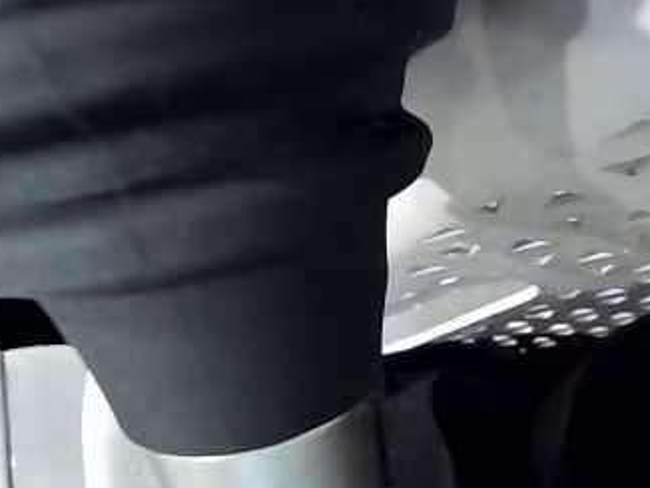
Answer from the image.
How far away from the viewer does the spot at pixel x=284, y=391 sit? I'd estimate 7.1 centimeters.
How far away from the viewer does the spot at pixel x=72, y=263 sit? I'd estimate 7.5 centimeters.
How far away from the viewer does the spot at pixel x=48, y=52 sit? I'd estimate 6.2 centimeters.
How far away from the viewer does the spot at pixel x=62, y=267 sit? I'd estimate 7.7 centimeters.
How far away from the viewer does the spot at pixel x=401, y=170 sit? I'd estimate 7.1 centimeters.
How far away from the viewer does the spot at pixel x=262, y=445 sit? I'd estimate 7.0 centimeters.
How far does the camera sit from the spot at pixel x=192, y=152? 5.7 centimeters from the camera.
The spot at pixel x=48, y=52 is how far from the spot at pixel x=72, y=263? My estimate is 2.4 centimeters.
